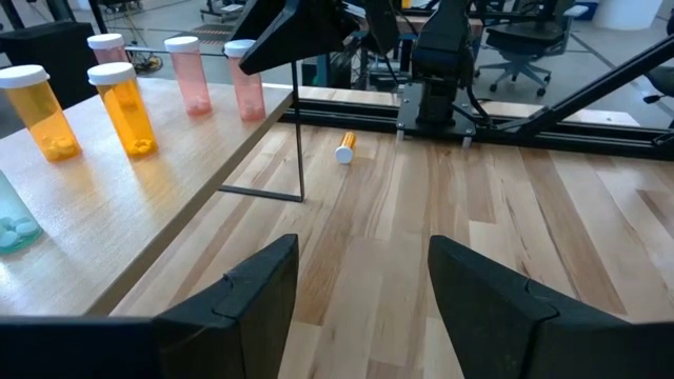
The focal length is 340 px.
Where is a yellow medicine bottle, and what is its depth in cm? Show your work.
Position in the image: (111, 75)
Edges: (108, 63), (136, 156)
Apparent size = √((136 - 108)² + (156 - 63)²) = 97 px
Physical size ≈ 6.4 cm
Distance from the camera = focal length · physical size / apparent size = 340 · 6.4 / 97 = 22.4 cm
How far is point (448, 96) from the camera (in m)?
0.537
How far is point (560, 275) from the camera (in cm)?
33.8
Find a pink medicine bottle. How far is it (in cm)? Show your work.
Position in the image: (246, 82)
Edges: (239, 41), (251, 120)
Apparent size = √((251 - 239)² + (120 - 41)²) = 80 px
Physical size ≈ 6.3 cm
Distance from the camera = focal length · physical size / apparent size = 340 · 6.3 / 80 = 26.8 cm
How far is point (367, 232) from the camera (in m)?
0.392
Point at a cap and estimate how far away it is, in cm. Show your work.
Position in the image: (181, 43)
Edges: (164, 44), (198, 44)
Apparent size = 198 - 164 = 34 px
Physical size ≈ 2.7 cm
Distance from the camera = focal length · physical size / apparent size = 340 · 2.7 / 34 = 27.0 cm
